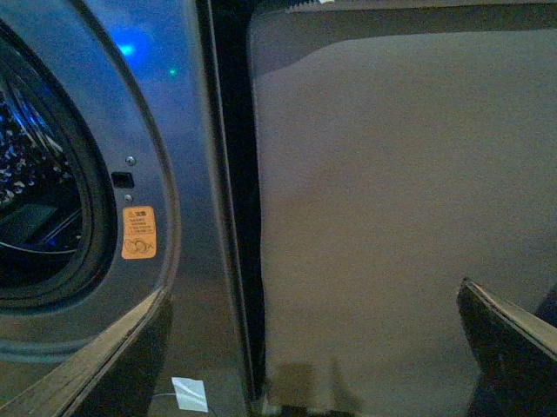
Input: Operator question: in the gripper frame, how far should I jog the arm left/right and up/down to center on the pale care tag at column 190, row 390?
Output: Left by 12.7 centimetres, down by 36.8 centimetres.
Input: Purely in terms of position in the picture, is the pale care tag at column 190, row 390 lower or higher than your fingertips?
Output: Lower.
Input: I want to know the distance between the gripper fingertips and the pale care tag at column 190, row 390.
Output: 43.9 centimetres.
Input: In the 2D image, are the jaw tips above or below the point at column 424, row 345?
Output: Above.
